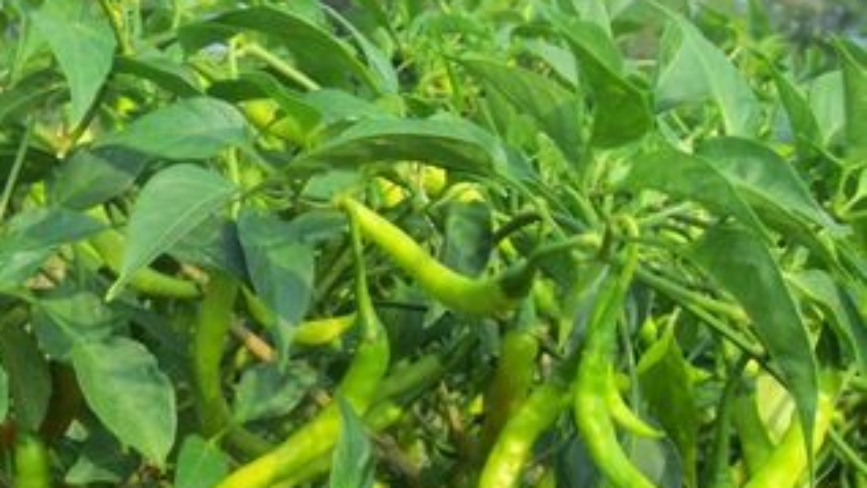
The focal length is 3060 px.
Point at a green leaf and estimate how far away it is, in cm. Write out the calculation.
Position in the image: (764, 309)
Edges: (718, 227), (813, 437)
Apparent span = √((813 − 718)² + (437 − 227)²) = 230 px
Physical span ≈ 7.0 cm
Depth = focal length × physical span / apparent span = 3060 × 7.0 / 230 = 93.1 cm
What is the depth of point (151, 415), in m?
1.050
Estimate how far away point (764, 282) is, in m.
0.914
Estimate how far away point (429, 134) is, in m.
0.939
